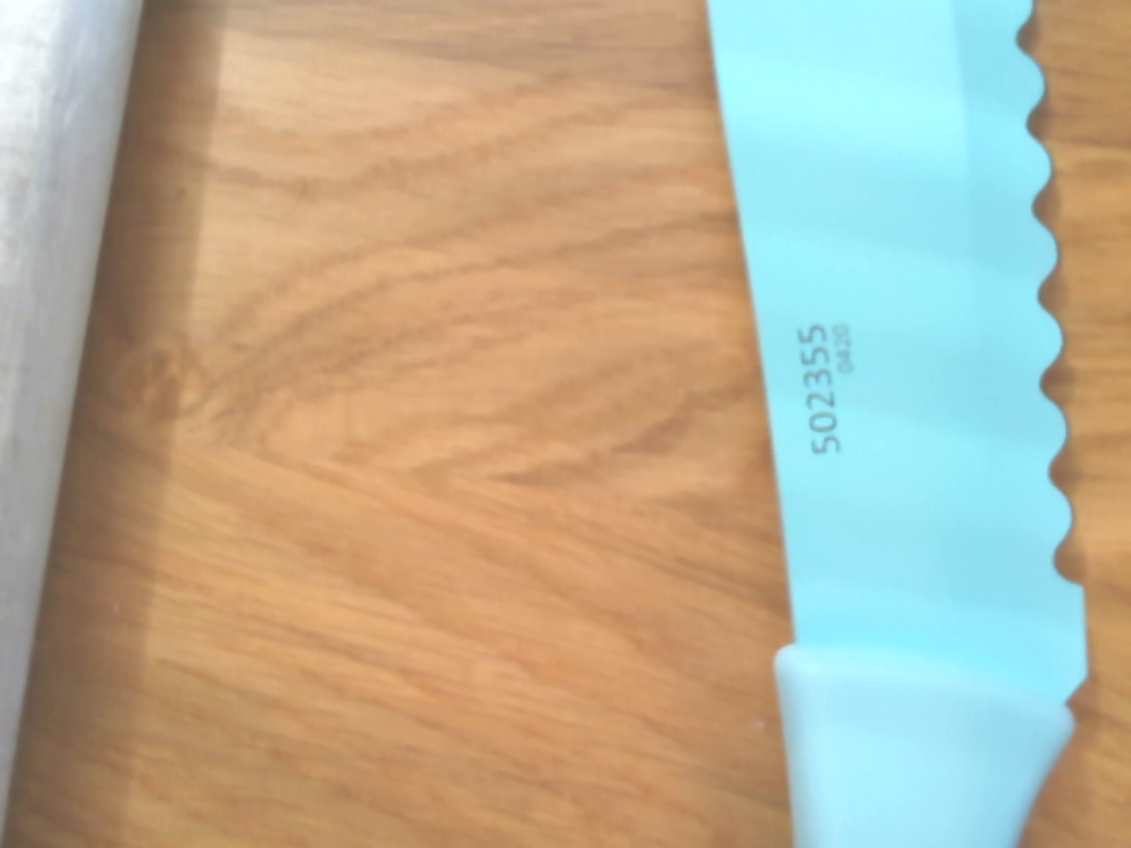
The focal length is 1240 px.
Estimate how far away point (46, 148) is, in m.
0.133
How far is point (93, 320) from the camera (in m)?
0.144
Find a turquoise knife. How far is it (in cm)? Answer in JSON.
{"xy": [877, 89], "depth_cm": 14.1}
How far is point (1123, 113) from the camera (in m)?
0.148
